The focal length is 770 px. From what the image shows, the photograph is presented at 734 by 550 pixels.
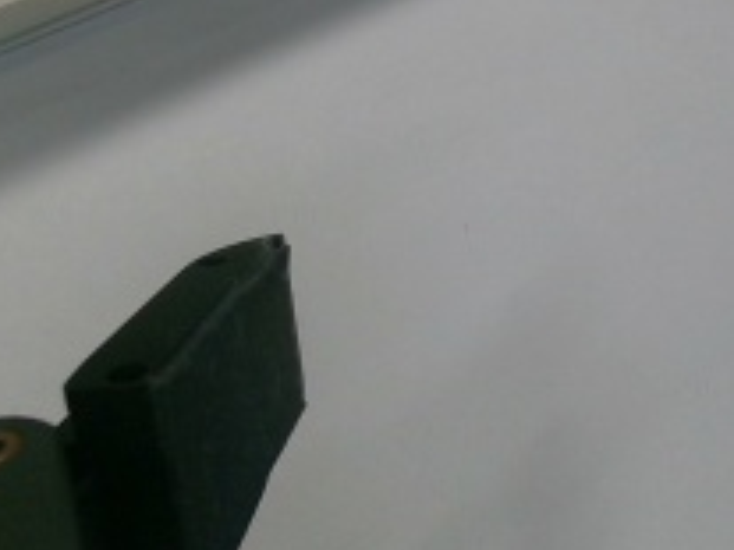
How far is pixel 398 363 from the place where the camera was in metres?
0.188

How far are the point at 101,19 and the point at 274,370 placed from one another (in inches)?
7.46

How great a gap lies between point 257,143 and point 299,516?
10.7 centimetres

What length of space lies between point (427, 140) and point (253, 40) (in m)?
0.065

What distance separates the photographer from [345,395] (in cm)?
18.4

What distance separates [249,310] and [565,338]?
11.5 centimetres

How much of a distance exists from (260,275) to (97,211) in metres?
0.130

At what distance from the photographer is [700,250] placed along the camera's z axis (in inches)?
8.02

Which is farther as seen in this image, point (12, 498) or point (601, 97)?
point (601, 97)

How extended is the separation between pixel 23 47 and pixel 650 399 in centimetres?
20.6

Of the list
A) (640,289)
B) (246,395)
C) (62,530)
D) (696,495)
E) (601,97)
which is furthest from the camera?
(601,97)

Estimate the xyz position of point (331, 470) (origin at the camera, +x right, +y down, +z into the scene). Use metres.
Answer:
(-0.007, 0.044, 0.174)

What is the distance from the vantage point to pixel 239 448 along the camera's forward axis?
0.302ft

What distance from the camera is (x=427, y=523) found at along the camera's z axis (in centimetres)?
16.6

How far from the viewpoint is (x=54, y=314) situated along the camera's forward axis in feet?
0.652

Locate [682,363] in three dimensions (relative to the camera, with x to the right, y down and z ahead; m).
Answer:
(0.080, 0.023, 0.185)

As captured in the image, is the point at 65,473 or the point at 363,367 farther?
the point at 363,367

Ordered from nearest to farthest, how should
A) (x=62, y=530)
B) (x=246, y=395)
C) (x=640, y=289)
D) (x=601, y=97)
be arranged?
(x=62, y=530)
(x=246, y=395)
(x=640, y=289)
(x=601, y=97)

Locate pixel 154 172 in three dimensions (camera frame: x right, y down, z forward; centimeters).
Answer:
(-5.6, -2.7, 22.2)

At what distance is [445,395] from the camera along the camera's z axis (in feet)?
0.601

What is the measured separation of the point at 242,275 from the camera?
98 mm

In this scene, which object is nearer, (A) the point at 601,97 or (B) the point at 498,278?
(B) the point at 498,278

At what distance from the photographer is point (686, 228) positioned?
20.8 centimetres
